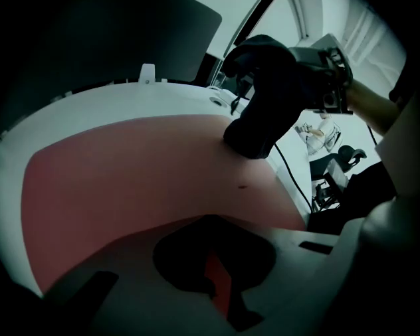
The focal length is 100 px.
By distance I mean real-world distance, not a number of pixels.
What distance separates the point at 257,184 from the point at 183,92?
0.978ft

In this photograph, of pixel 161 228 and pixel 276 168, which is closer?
pixel 161 228

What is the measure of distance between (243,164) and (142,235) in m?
0.181

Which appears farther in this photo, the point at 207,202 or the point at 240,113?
the point at 240,113

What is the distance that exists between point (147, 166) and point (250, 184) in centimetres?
15.1

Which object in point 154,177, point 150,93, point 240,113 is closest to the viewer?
point 154,177

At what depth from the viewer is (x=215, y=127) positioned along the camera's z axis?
0.660ft

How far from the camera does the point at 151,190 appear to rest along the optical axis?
0.304ft

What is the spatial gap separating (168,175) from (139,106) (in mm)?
155

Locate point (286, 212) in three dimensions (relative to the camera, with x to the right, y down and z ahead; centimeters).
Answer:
(15.5, 9.1, 16.5)

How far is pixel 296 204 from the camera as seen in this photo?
0.678 feet

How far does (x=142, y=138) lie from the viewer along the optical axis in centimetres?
11.7

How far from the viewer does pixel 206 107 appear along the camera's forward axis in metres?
0.240

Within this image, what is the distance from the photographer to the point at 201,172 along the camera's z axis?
129 millimetres

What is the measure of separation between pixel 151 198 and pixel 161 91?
257 mm

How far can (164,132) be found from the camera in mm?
138

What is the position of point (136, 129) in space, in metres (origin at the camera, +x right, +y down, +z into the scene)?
(-0.105, -0.056, 0.120)

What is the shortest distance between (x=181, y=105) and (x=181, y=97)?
45 millimetres

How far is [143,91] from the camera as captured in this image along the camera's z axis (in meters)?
0.174

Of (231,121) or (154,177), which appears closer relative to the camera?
(154,177)

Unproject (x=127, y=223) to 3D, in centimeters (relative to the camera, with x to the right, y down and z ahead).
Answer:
(-7.3, 5.0, 6.7)

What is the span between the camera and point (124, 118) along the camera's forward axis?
121mm

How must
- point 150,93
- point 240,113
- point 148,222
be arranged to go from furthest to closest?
1. point 240,113
2. point 150,93
3. point 148,222
